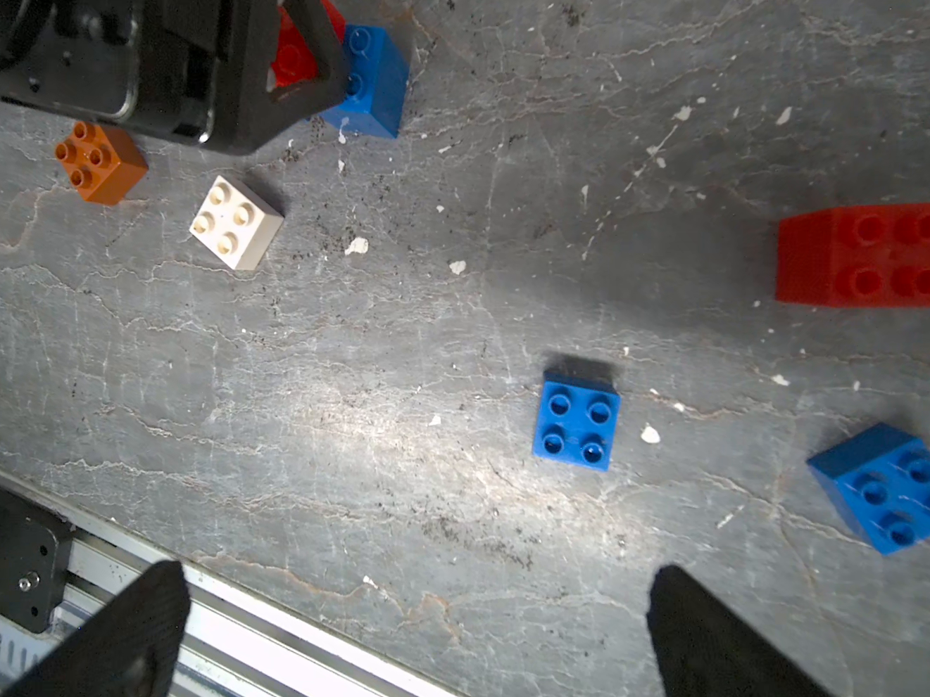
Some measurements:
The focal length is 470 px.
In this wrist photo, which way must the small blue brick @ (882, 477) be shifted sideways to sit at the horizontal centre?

left

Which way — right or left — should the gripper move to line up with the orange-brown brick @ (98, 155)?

left

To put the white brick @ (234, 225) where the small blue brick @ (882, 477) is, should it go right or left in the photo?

right

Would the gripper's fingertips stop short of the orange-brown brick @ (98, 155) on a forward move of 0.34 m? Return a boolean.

false

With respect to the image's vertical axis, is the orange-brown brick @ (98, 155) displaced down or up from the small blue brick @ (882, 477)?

up

